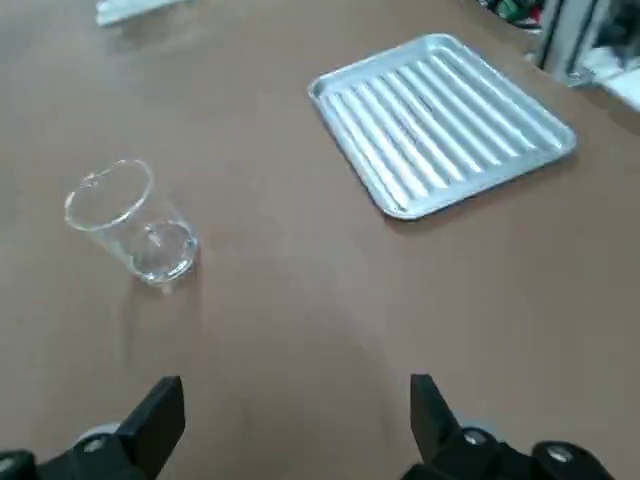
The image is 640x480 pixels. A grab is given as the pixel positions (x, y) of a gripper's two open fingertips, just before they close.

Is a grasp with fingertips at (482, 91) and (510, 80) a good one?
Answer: Yes

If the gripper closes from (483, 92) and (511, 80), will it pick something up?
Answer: Yes

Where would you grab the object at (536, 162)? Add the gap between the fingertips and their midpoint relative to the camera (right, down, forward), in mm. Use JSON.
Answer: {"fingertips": [[317, 141], [360, 127]], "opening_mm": 51, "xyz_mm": [21, -123, 444]}

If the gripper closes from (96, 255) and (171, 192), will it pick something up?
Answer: Yes

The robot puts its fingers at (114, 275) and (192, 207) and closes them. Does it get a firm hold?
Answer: No

